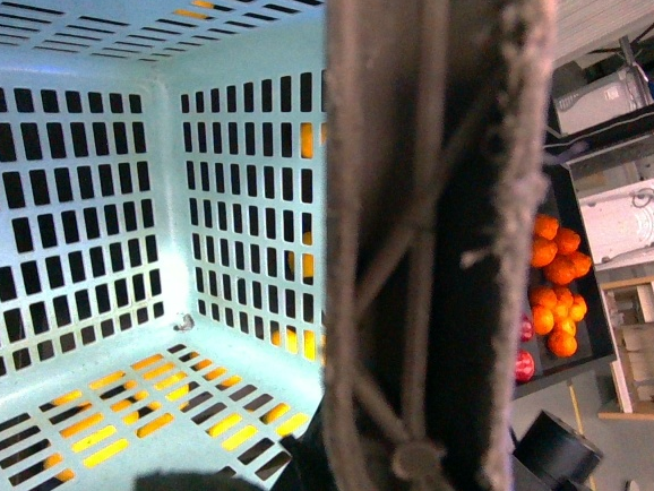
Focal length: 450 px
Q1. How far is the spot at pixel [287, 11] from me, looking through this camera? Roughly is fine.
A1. Roughly 21 cm from the viewpoint.

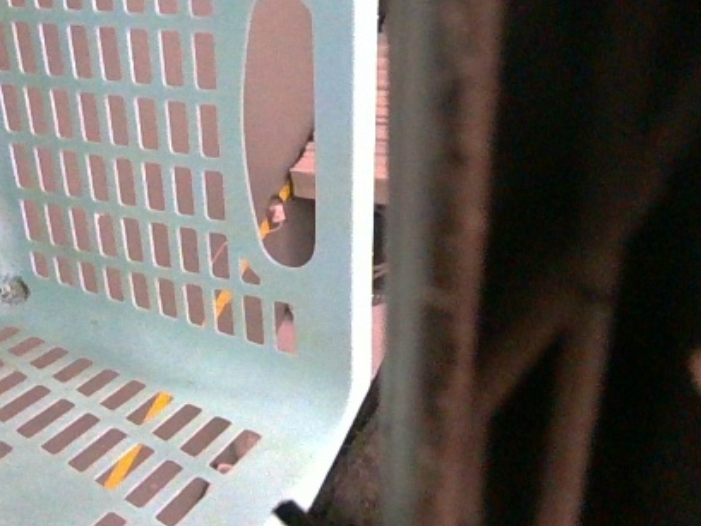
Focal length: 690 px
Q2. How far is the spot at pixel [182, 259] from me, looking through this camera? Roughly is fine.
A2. Roughly 30 cm from the viewpoint.

